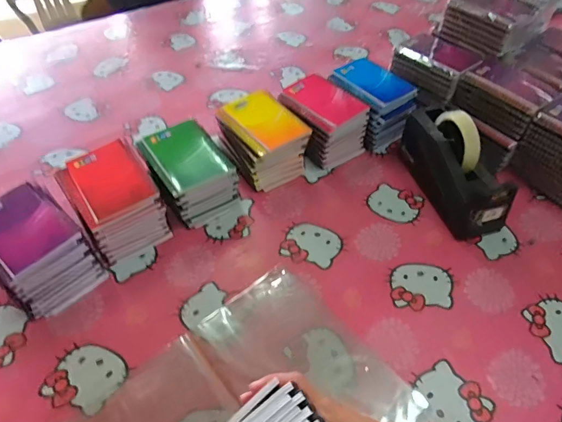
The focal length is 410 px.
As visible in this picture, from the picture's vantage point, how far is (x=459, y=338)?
19.24 inches

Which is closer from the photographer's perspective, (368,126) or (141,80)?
(368,126)

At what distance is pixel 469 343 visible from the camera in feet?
1.59

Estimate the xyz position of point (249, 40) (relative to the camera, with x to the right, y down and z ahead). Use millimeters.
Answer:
(-75, -403, 969)

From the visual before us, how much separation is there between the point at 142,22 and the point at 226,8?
0.22 metres

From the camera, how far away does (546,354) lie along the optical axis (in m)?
0.47

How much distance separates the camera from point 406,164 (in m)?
0.67

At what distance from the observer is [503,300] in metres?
0.52

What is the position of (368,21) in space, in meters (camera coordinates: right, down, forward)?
(0.223, -0.479, 1.021)

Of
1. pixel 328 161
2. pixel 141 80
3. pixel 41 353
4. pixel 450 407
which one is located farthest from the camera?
pixel 141 80

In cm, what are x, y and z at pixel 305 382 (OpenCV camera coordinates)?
(2.2, 15.4, 36.5)

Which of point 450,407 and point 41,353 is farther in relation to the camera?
point 41,353

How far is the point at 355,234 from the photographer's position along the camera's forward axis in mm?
589

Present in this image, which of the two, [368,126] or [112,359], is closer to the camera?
[112,359]

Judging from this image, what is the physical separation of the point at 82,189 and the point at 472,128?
1.738 feet

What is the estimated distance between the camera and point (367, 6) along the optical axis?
110.5 centimetres

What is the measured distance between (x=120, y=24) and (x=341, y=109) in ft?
2.24

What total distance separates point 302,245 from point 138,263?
0.747ft

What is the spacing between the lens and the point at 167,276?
55.4 cm

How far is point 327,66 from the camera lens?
0.89 m

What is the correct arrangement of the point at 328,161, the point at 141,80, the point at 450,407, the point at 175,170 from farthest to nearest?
the point at 141,80, the point at 328,161, the point at 175,170, the point at 450,407

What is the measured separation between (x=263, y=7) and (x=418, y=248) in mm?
823

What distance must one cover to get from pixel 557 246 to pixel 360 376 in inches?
14.06
